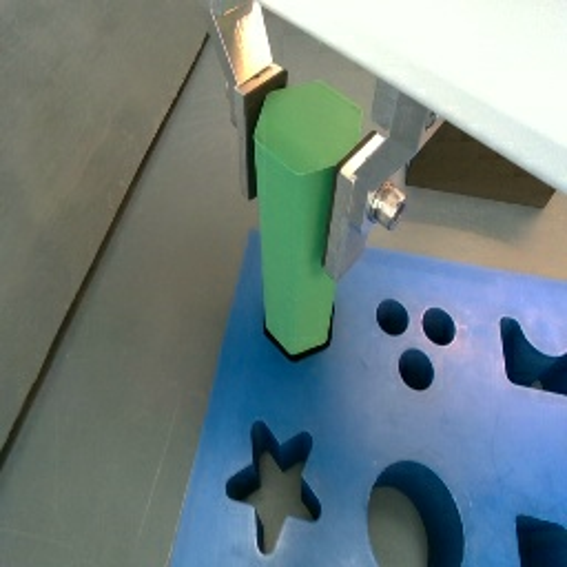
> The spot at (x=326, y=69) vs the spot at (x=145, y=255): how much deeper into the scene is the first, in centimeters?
10.8 centimeters.
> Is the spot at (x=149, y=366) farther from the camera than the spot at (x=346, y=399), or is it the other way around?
The spot at (x=149, y=366).
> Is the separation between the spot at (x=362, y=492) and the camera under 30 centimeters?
Yes.
